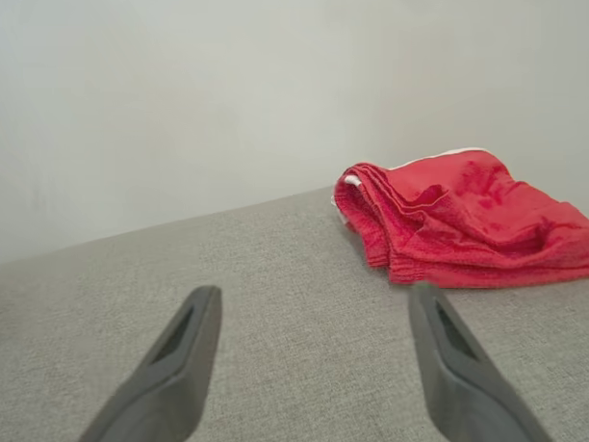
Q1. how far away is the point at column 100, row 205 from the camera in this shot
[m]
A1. 0.574 metres.

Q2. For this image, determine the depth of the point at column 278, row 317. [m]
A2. 0.277 metres.

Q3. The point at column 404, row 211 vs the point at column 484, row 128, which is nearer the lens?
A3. The point at column 404, row 211.

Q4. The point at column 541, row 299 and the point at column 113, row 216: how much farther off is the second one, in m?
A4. 0.317 metres.

